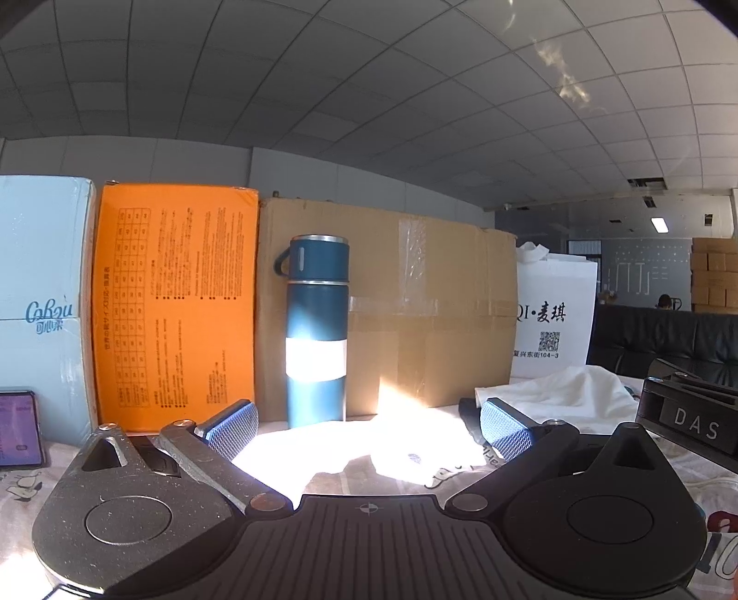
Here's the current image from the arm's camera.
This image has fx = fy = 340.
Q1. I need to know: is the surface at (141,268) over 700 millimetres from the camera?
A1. no

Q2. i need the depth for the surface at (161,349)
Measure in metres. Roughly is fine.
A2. approximately 0.33 metres

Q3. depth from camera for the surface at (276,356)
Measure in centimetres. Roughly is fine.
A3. approximately 39 centimetres

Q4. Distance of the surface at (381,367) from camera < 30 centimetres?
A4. no

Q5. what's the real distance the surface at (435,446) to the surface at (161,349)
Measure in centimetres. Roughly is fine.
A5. approximately 30 centimetres

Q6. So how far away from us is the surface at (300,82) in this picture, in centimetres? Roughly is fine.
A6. approximately 234 centimetres

